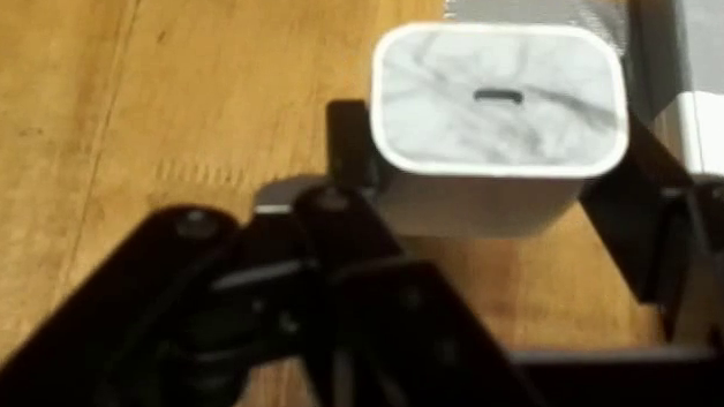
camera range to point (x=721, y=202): 0.122 meters.
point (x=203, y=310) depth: 0.109 meters.
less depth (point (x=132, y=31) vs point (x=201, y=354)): Point (x=201, y=354).
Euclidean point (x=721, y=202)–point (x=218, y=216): 0.071 meters.
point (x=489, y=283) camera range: 0.236 meters.
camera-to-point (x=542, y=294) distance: 0.236 meters.
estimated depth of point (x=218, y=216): 0.118 meters.
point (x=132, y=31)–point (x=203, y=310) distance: 0.170 meters.
